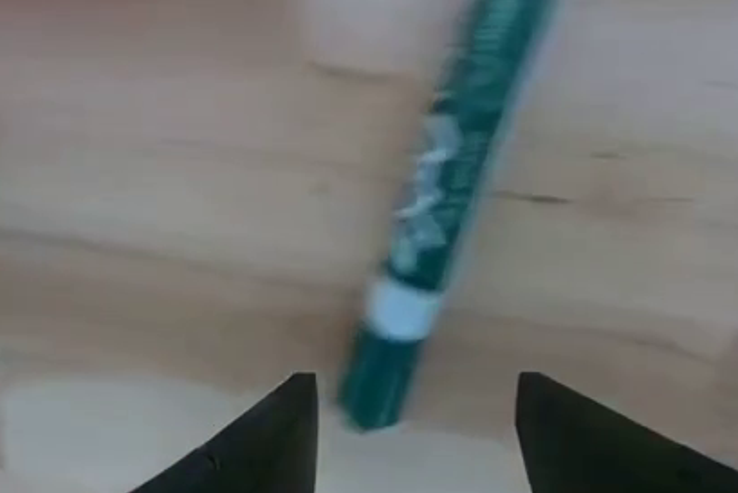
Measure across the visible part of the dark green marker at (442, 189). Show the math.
Real size: about 1.4 cm
Opposite edges: (411, 177), (477, 202)
Size in pixels = sqrt((477 - 411)^2 + (202 - 177)^2) = 71 px
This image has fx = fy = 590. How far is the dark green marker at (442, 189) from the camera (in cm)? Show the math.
Distance = focal length * real size / size in pixels = 590 * 1.4 / 71 = 11.6 cm
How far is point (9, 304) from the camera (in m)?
0.155
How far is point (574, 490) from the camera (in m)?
0.082
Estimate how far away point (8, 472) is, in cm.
17.5
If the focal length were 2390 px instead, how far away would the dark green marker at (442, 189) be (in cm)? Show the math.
Distance = focal length * real size / size in pixels = 2390 * 1.4 / 71 = 47.1 cm
